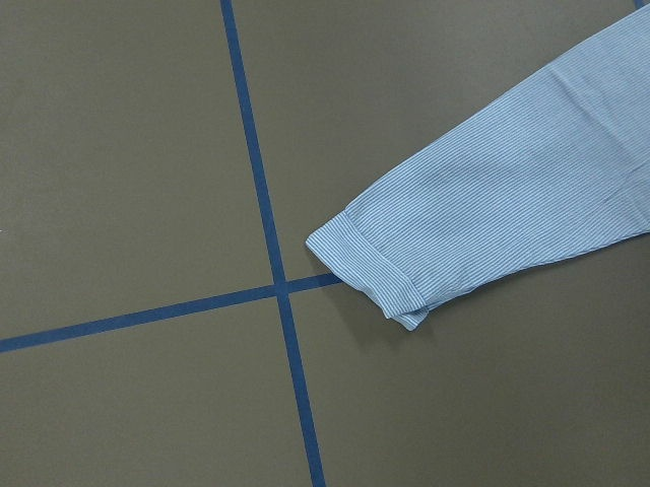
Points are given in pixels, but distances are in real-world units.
Distance from the spot at [219, 254] to the spot at [217, 224]?

2.5 cm

Taking 20 cm as the threshold, is the spot at [452, 54] beyond it from the camera? Reply YES or NO.

YES

How far away from the viewer does the spot at [217, 224] sit?

39.7 cm

depth of the spot at [219, 254]

39.2 cm

For this photo, is the spot at [277, 24] or the spot at [17, 321] closer to the camera?

the spot at [17, 321]

How far away from the viewer does the spot at [374, 445] sit?

36.8 cm

